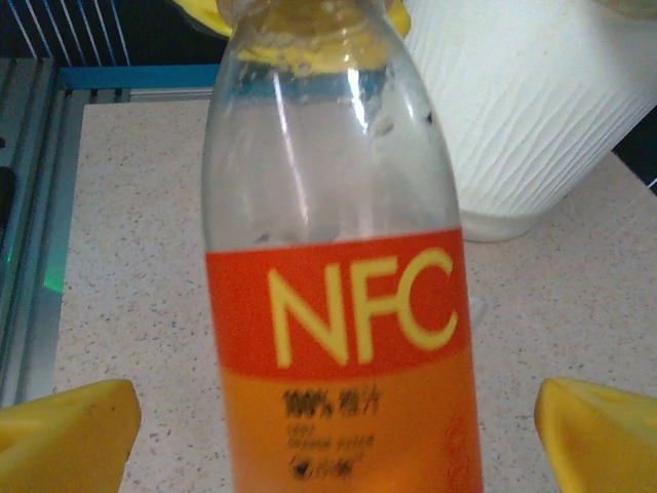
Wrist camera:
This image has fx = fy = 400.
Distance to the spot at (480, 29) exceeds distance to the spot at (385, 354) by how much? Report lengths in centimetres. 20.2 centimeters
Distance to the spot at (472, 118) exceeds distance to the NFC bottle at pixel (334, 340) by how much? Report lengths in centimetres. 25.1 centimeters
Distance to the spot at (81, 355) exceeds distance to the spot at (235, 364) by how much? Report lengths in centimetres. 23.1 centimeters
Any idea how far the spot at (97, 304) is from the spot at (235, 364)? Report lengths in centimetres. 31.4 centimeters
